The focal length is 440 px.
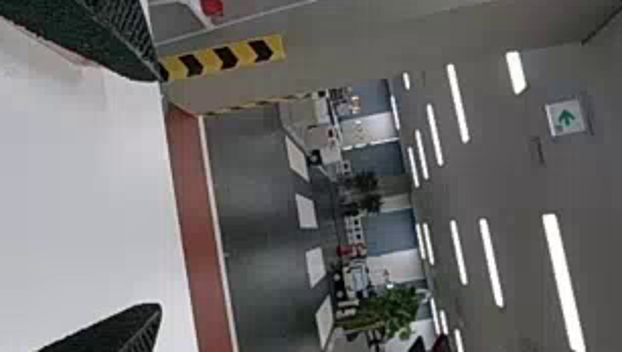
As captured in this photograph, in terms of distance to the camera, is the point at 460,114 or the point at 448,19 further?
the point at 460,114

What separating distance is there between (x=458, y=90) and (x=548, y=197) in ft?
9.36

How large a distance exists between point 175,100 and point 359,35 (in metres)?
1.22

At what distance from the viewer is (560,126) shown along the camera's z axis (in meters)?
2.94

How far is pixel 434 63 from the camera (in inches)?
112.30

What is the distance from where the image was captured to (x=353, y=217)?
10027mm

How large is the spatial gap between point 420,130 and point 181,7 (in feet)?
22.79

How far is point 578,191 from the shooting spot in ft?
10.84

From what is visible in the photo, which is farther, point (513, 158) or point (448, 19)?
point (513, 158)

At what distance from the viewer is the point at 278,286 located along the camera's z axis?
15.675 ft

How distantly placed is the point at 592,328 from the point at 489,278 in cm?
340.4

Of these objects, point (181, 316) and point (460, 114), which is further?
point (460, 114)

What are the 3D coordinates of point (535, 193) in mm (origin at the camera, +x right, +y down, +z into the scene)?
(2209, 169, 4188)

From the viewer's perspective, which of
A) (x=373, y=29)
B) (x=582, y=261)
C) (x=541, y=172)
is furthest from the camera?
(x=541, y=172)

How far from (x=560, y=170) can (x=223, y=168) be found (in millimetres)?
2821

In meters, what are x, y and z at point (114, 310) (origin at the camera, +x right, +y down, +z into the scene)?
(-0.209, 0.144, 0.474)

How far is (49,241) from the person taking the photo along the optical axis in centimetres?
40.3

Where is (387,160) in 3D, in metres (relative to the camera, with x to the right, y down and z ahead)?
(1.771, -0.343, 10.018)

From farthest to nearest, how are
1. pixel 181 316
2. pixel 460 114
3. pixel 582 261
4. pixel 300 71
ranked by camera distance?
pixel 460 114, pixel 582 261, pixel 300 71, pixel 181 316

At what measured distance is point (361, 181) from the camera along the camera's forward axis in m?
10.03

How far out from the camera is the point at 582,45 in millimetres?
2900

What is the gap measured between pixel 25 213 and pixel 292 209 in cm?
615.7

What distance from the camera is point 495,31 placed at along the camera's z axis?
2.51 metres
